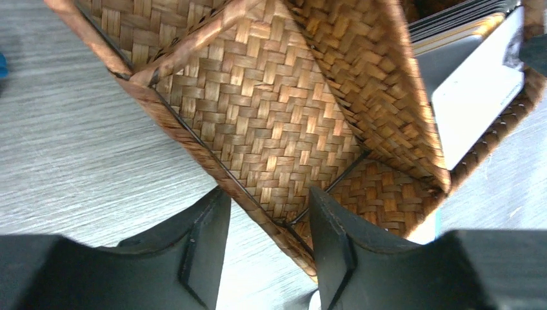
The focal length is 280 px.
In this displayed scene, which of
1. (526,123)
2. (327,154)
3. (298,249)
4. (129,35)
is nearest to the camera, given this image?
(129,35)

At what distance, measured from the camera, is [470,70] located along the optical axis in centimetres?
15.0

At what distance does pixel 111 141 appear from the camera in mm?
152

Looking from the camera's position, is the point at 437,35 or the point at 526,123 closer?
the point at 437,35

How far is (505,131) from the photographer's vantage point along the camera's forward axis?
6.65 inches

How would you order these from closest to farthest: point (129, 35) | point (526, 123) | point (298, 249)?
point (129, 35)
point (298, 249)
point (526, 123)

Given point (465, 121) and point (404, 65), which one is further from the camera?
point (465, 121)

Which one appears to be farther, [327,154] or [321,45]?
[327,154]

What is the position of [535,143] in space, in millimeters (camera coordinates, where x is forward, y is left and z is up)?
(364, -345, 17)

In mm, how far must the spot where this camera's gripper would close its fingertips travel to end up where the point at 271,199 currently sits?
45

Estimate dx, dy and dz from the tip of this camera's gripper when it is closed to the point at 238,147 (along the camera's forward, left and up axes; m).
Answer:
(0.024, 0.018, 0.023)

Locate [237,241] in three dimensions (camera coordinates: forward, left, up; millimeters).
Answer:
(209, 27, -65)

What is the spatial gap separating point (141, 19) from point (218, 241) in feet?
0.34

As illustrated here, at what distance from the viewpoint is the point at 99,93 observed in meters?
0.14

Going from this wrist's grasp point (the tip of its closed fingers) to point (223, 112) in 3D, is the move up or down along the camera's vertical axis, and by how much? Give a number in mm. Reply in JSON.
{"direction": "up", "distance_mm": 43}

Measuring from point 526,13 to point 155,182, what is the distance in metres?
0.23

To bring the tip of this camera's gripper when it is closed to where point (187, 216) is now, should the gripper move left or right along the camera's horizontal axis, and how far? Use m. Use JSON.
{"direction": "left", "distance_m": 0.027}

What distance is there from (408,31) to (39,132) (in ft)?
0.69

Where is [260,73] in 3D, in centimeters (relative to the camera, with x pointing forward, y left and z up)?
(16.6, 0.8, 4.9)

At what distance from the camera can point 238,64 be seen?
6.24 inches

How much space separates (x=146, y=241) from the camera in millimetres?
72

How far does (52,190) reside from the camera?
147 millimetres

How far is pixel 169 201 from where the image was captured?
177mm

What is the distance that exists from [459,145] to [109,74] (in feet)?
0.65

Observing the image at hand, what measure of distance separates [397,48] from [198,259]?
0.389 feet

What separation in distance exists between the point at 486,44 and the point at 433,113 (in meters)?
0.05

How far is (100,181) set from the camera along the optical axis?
6.12 inches
